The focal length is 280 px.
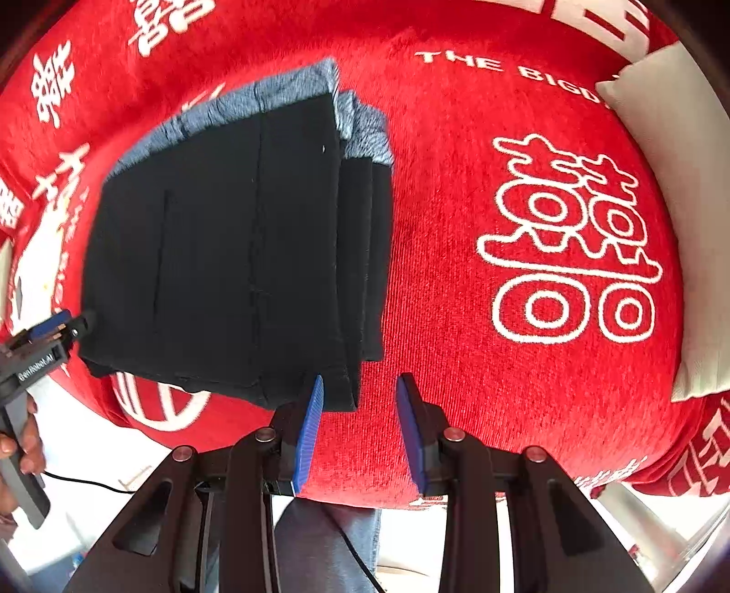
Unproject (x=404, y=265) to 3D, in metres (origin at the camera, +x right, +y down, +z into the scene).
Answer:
(0.028, -0.030, 0.175)

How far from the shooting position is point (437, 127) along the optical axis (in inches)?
7.19

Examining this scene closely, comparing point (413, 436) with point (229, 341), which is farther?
point (229, 341)

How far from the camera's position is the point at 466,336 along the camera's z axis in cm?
16.6

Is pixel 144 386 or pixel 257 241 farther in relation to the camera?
pixel 144 386

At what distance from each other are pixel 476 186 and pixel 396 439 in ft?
0.60

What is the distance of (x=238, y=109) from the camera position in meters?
0.12

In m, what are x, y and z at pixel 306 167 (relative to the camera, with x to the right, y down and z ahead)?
(-0.026, -0.070, 0.121)

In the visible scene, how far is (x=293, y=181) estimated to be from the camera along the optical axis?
0.399 ft

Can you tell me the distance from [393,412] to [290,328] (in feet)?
0.32

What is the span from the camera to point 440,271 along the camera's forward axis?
171 mm

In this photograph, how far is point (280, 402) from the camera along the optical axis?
0.393 feet

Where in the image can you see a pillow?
(675,183)

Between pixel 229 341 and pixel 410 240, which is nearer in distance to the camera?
pixel 229 341

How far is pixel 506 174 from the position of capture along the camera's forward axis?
16.9 centimetres

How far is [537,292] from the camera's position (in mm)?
159

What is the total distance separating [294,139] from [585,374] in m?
0.24

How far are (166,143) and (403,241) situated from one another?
0.19m
